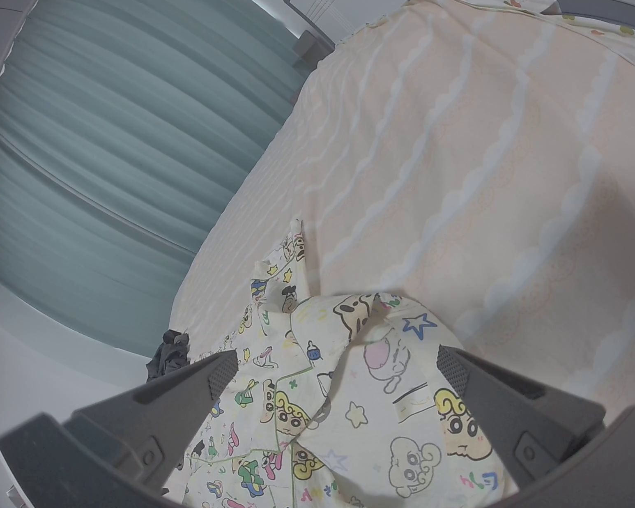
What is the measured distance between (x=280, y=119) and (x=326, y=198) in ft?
4.252

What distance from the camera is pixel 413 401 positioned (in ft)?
0.402

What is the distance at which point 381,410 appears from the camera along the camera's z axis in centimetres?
13.8

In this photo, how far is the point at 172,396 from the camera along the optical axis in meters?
0.050

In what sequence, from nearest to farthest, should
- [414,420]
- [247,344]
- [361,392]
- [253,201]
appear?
[414,420]
[361,392]
[247,344]
[253,201]

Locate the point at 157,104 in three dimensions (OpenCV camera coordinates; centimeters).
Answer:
(-100.5, -90.6, 95.5)

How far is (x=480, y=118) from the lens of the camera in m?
0.137

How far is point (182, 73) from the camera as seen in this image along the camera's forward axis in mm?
909

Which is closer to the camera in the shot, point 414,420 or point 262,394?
point 414,420

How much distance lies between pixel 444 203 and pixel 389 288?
0.294 ft

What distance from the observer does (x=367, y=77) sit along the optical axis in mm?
254

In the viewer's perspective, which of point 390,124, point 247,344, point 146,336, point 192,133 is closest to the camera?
point 390,124

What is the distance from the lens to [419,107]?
190 millimetres

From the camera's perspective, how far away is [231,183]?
140.5 centimetres

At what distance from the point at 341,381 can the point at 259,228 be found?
41.9cm

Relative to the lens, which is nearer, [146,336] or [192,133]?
[192,133]

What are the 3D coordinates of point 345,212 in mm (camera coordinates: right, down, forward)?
(37, -54, 275)

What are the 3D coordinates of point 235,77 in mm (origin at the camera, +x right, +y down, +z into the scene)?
(-529, -1091, 1040)

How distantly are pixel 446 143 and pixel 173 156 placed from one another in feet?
5.129

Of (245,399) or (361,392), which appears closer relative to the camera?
(361,392)

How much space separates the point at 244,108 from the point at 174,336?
1.328 meters

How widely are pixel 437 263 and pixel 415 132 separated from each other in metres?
0.147

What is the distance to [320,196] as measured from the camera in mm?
335
